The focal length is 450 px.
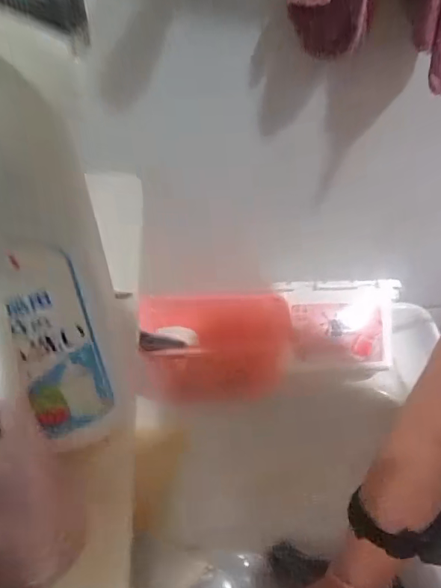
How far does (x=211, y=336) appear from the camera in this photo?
1.765ft

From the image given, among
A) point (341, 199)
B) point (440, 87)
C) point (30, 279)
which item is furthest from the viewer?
point (341, 199)

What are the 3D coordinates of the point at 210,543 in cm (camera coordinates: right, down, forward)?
(-1.2, 31.3, 49.7)

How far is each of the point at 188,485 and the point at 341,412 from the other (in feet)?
0.725

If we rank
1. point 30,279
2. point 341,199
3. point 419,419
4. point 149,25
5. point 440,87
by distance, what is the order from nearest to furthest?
1. point 30,279
2. point 419,419
3. point 440,87
4. point 149,25
5. point 341,199

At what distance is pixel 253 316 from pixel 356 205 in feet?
0.675

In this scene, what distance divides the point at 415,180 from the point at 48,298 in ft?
1.719

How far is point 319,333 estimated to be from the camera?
1.825 ft

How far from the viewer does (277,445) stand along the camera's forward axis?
548 millimetres

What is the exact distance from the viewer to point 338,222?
2.098 ft

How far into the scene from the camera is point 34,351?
191 millimetres

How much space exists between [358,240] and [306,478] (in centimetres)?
34.3

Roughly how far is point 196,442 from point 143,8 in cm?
41.3

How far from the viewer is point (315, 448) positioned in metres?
0.556

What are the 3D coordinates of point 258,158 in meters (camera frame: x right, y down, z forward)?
(0.051, -0.139, 0.577)

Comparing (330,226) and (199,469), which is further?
(330,226)

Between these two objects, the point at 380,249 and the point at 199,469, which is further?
the point at 380,249

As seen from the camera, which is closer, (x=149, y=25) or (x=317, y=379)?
(x=149, y=25)

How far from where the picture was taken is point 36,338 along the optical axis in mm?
188

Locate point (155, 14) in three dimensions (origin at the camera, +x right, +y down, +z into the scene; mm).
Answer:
(-49, -217, 458)

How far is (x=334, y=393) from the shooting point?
0.560 metres

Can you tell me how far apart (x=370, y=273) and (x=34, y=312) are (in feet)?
1.954

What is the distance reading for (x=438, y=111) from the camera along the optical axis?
51.4cm
